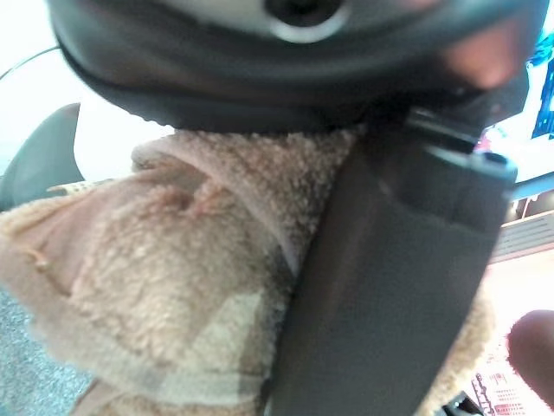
The surface at (163, 373) has a depth from the camera of 6.3 cm.
From the lens, the surface at (106, 88) is about 6.1 cm away.
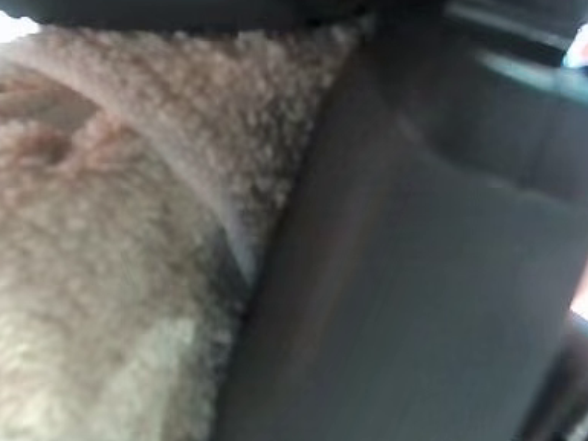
The surface at (426, 130) has a depth from the camera of 5.9 cm.
From the lens, the surface at (301, 159) is about 7.3 cm away.
